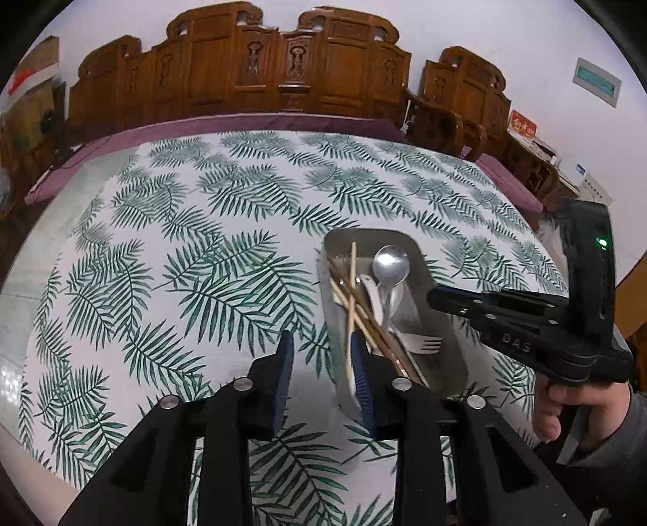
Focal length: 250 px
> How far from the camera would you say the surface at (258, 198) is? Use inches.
Looks like 15.6 in.
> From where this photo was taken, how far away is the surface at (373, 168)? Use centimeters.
52.2 cm.
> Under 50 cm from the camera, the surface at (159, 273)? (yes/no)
yes
